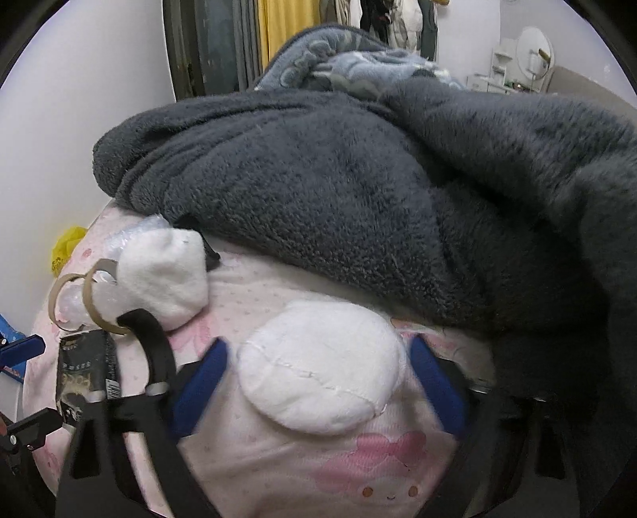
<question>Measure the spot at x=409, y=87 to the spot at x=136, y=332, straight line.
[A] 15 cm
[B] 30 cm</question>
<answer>[B] 30 cm</answer>
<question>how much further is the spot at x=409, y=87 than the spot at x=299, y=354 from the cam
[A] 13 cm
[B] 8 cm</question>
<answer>[B] 8 cm</answer>
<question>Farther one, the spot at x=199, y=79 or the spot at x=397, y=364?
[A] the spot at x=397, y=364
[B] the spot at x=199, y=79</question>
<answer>[B] the spot at x=199, y=79</answer>
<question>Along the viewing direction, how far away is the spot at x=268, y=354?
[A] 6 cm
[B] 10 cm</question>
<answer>[B] 10 cm</answer>
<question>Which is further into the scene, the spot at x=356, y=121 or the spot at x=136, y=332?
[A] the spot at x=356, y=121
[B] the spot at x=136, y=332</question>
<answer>[A] the spot at x=356, y=121</answer>
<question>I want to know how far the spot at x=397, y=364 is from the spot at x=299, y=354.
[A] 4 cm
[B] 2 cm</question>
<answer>[A] 4 cm</answer>
